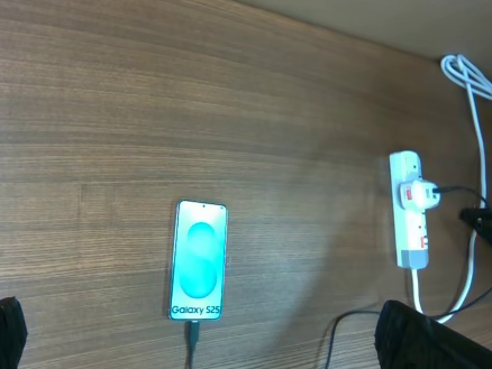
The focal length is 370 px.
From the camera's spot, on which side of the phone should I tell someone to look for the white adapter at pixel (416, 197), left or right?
Right.

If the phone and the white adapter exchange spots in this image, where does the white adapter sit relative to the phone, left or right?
Left.

